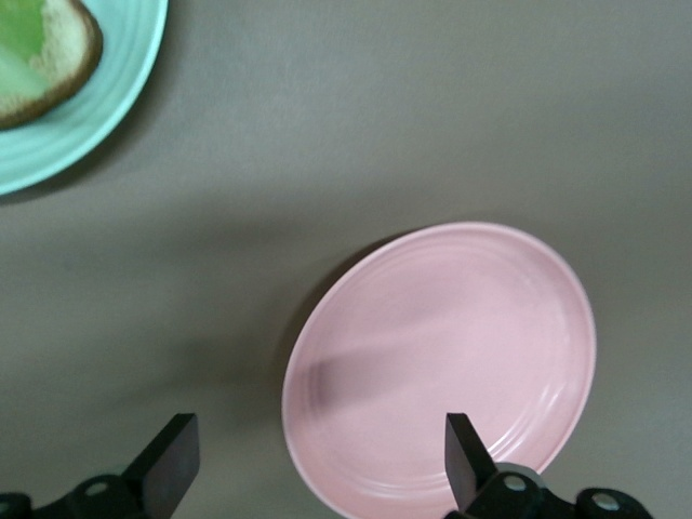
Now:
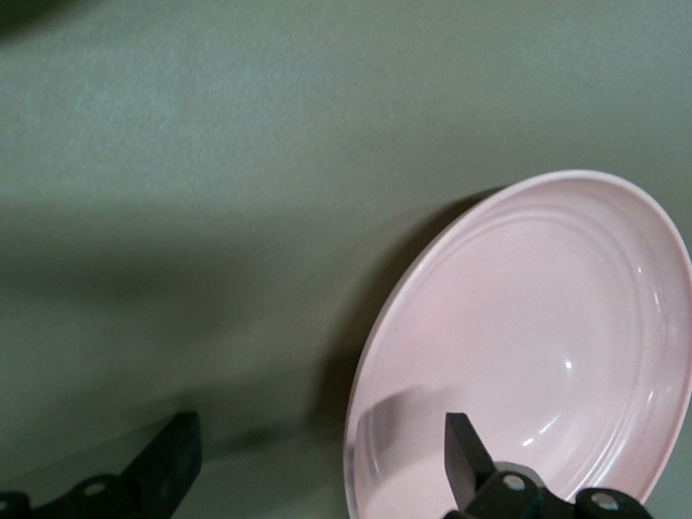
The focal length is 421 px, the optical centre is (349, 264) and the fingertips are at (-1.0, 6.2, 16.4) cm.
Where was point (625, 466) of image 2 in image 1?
[538, 439]
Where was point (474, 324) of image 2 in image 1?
[395, 317]
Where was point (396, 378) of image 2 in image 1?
[330, 348]
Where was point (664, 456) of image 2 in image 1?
[568, 433]
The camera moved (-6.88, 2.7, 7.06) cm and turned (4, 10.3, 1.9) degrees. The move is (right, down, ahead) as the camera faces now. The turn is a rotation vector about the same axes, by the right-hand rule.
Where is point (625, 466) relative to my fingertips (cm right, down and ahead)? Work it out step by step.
Match in image 1: (538, 439)
Lens distortion: small
With the camera's turn undone = (538, 439) rotated by (-4, -10.3, -1.9) degrees = (463, 457)
Disparity in x = 463 − 625 = -162 px
Pixels from centre = 463 − 349 = 114 px
Depth = (focal length × move right − pixels from centre × move ahead) ÷ disparity = (421 × (-6.88) − 114 × 7.06) ÷ (-162) = (-2896.48 − 804.84) ÷ (-162) = -3701.32 ÷ (-162) = 22.8 cm
Right of the camera ≈ 15.2 cm
Down from the camera ≈ 11.1 cm
Offset = (right, down, depth) − fingertips = (15.2, 11.1, 22.8) − (-1.0, 6.2, 16.4) = (16.2, 4.9, 6.4) cm
Is that point where the fingertips would close? no
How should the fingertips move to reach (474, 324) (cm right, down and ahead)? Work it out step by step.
Match in image 1: (395, 317)
Lens distortion: small
With the camera's turn undone = (395, 317) rotated by (-4, -10.3, -1.9) degrees = (321, 347)
Disparity in x = 321 − 474 = -153 px
Pixels from centre = 321 − 349 = -28 px
Depth = (focal length × move right − pixels from centre × move ahead) ÷ disparity = (421 × (-6.88) − (-28) × 7.06) ÷ (-153) = (-2896.48 − (-197.68)) ÷ (-153) = -2698.8 ÷ (-153) = 17.6 cm
Right of the camera = (x − centre x) × depth ÷ focal length = (474 − 349) × 17.6 ÷ 421 = 5.2 cm
Down from the camera = (y − centre y) × depth ÷ focal length = (324 − 264) × 17.6 ÷ 421 = 2.5 cm
Offset = (right, down, depth) − fingertips = (5.2, 2.5, 17.6) − (-1.0, 6.2, 16.4) = (6.2, -3.7, 1.2) cm
Is that point where the fingertips would close? no
